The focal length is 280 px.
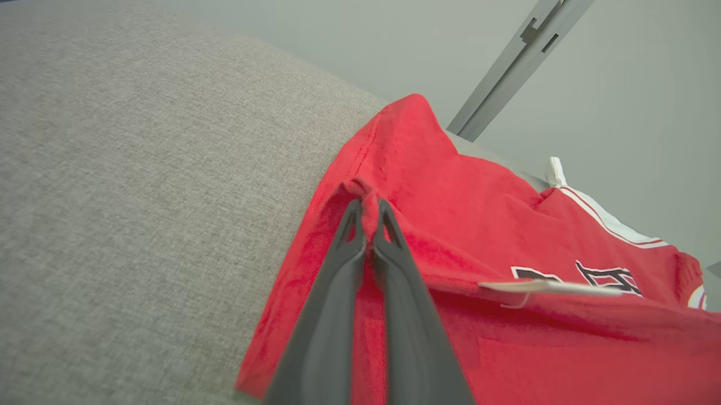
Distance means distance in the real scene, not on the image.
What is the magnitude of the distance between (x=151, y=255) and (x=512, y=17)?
23.43 inches

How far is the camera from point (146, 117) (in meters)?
0.149

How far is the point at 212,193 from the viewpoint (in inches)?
5.27

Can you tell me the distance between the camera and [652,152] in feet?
1.915

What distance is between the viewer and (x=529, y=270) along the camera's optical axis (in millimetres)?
177

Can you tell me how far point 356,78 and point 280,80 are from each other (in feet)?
1.183

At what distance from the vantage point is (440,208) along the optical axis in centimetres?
18.9

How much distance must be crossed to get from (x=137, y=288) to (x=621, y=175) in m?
0.883

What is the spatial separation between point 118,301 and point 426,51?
0.563 meters

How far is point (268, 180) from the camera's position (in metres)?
0.154

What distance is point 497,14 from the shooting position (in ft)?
1.519

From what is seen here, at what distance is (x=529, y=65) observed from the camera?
20.20 inches

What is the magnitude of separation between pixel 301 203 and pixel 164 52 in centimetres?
16.8

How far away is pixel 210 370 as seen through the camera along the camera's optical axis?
0.295 ft

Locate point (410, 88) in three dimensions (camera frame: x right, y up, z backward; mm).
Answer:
(99, 213, -562)

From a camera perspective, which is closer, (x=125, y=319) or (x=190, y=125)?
(x=125, y=319)

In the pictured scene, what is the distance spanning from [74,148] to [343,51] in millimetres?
495

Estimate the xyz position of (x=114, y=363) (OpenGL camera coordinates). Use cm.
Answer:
(-7.9, -5.5, -8.1)

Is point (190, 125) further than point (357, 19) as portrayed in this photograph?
No

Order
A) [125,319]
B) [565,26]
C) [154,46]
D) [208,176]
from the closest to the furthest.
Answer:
[125,319] → [208,176] → [154,46] → [565,26]

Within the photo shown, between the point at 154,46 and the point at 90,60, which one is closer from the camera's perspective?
the point at 90,60

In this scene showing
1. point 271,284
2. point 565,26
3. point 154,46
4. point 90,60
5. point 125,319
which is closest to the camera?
point 125,319

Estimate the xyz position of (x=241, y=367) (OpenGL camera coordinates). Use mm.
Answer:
(-43, -62, -94)
